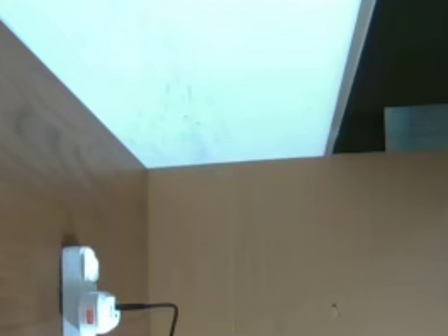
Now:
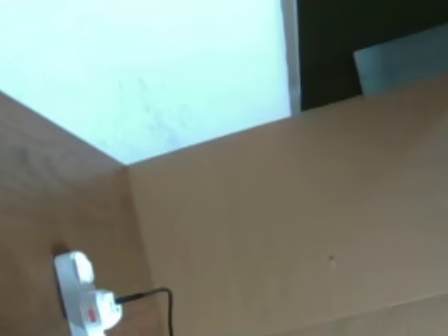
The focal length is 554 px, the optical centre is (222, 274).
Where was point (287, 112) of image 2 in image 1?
[320, 151]
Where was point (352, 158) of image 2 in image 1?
[375, 211]
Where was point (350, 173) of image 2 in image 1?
[370, 225]
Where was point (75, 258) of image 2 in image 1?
[84, 254]
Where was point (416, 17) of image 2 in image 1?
out of view
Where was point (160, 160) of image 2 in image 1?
[183, 171]
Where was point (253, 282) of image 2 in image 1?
[251, 313]
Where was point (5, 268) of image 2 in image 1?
[13, 250]
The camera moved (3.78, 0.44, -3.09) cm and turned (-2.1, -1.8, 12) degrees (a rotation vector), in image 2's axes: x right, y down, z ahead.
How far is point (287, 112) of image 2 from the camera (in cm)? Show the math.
In image 1: (320, 151)
Lens distortion: small
With the camera's turn undone = (320, 151) rotated by (2.1, 1.8, -12) degrees = (309, 109)
Disparity in x = 309 − 287 = 22 px
Pixels from centre = 309 − 222 = 87 px
Depth = (focal length × move right − pixels from centre × move ahead) ÷ disparity = (554 × 3.78 − 87 × (-3.09)) ÷ 22 = (2094.12 − (-268.83)) ÷ 22 = 2362.95 ÷ 22 = 107.4 cm
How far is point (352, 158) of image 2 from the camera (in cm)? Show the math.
In image 1: (375, 211)
Lens distortion: small
With the camera's turn undone = (375, 211) rotated by (2.1, 1.8, -12) degrees = (376, 157)
Disparity in x = 376 − 352 = 24 px
Pixels from centre = 376 − 222 = 154 px
Depth = (focal length × move right − pixels from centre × move ahead) ÷ disparity = (554 × 3.78 − 154 × (-3.09)) ÷ 24 = (2094.12 − (-475.86)) ÷ 24 = 2569.98 ÷ 24 = 107.1 cm
